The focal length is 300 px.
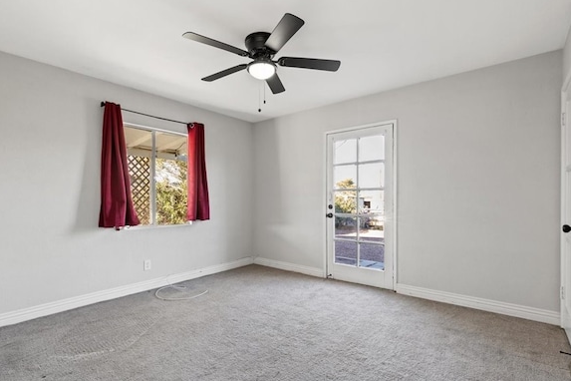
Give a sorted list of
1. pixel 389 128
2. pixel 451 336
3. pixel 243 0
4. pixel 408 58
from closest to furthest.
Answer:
1. pixel 243 0
2. pixel 451 336
3. pixel 408 58
4. pixel 389 128

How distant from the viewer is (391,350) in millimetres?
2226

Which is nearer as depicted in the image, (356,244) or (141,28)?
(141,28)

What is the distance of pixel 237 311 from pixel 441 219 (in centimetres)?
236

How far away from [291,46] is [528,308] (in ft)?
10.5

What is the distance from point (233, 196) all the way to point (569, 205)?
387 centimetres

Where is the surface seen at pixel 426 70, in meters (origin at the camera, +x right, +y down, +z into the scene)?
(1.43, -1.22, 3.16)

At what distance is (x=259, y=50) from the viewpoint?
7.77ft

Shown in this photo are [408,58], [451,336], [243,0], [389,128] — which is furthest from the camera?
[389,128]

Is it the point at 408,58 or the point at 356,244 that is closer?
the point at 408,58

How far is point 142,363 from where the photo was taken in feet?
6.62

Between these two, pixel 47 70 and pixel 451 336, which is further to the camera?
pixel 47 70

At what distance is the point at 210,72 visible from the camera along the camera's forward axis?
3.12 metres

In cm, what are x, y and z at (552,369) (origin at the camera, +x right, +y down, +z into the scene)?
(173, 116, 197)

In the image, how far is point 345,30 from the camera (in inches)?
95.3

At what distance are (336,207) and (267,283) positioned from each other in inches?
54.1

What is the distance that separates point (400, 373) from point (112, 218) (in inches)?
119

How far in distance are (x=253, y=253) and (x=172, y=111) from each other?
2.57m

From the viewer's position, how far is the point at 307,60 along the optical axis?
233 centimetres

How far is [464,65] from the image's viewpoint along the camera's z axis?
3049 mm

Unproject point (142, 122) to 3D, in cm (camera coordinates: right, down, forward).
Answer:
(-175, -83, 366)

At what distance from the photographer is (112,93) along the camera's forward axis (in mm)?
3402

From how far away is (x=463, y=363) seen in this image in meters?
2.05
